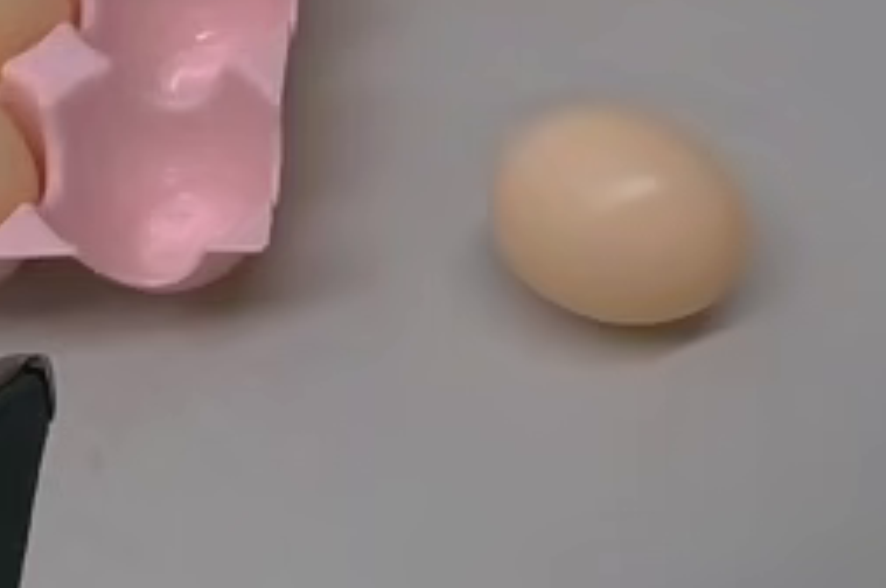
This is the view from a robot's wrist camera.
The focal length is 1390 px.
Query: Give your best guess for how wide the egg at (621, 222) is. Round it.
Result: 0.04 meters
